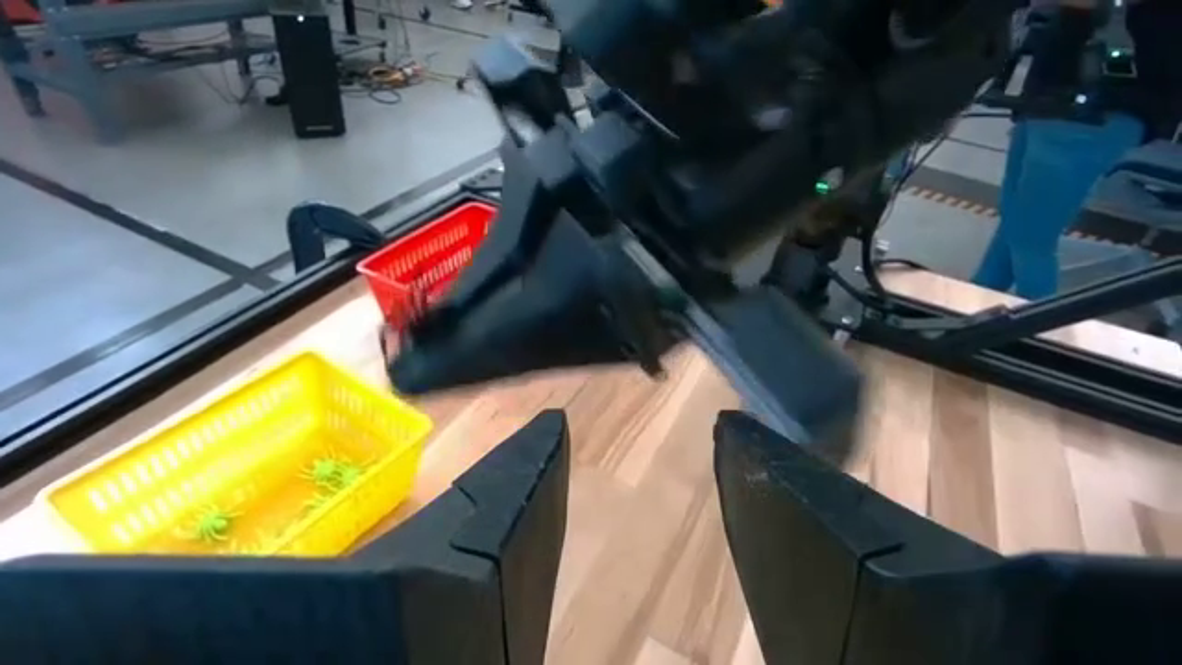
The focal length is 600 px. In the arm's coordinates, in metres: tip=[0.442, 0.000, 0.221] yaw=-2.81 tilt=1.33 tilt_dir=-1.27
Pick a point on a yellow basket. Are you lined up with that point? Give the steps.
Yellow basket: at (207, 490)
Where the gripper would land if lowered straight down: below the image
Error right in the image ≈ -0.215 m
Error up in the image ≈ 0.155 m
Image right, in the arm's axes = (cos(yaw), sin(yaw)) = (cos(-2.81), sin(-2.81)) = (-0.946, -0.326)
Image up, in the arm's axes = (-sin(yaw), cos(yaw)) = (0.326, -0.946)
Move = error right * image right + error up * image up = -0.215 * (-0.946, -0.326) + 0.155 * (0.326, -0.946) = (0.254, -0.077) m
Goal = tip + move = (0.442, 0.000) + (0.254, -0.077) = (0.696, -0.077) m
Distance to move = sqrt(0.254^2 + (-0.077)^2) = 0.265 m
Lined up (within 0.02 m)? 0.265 >= 0.02, so no
